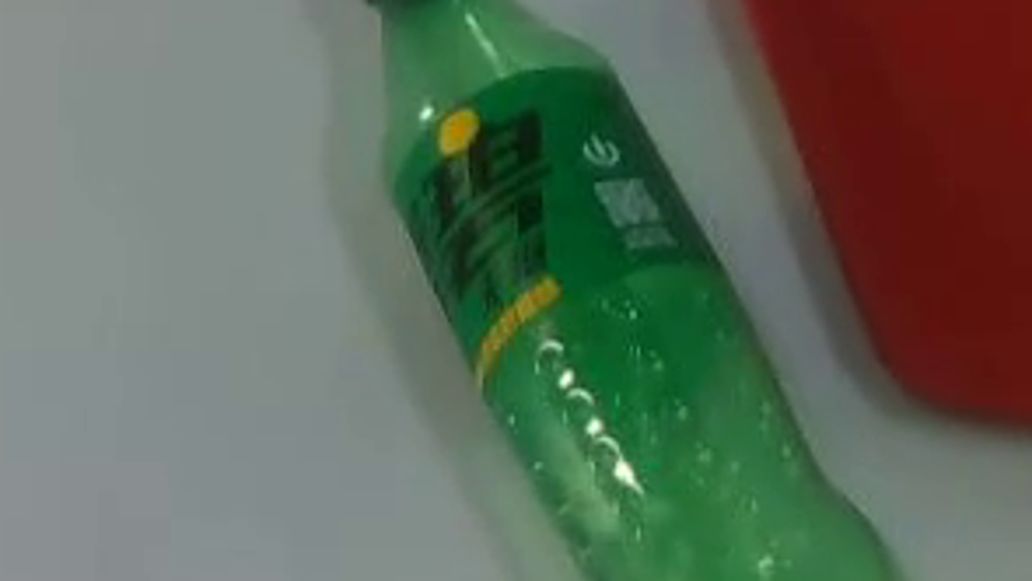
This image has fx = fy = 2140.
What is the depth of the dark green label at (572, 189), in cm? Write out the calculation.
Actual size ≈ 5.8 cm
Endpoints: (424, 267), (654, 147)
Size in the image = sqrt((654 - 424)^2 + (267 - 147)^2) = 259 px
Depth = focal length * actual size / size in the image = 2140 * 5.8 / 259 = 47.9 cm
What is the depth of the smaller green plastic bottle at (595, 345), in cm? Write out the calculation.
Actual size ≈ 5.9 cm
Endpoints: (485, 404), (726, 275)
Size in the image = sqrt((726 - 485)^2 + (404 - 275)^2) = 273 px
Depth = focal length * actual size / size in the image = 2140 * 5.9 / 273 = 46.2 cm
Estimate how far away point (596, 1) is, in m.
0.579
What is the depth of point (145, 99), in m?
0.553
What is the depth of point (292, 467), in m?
0.487
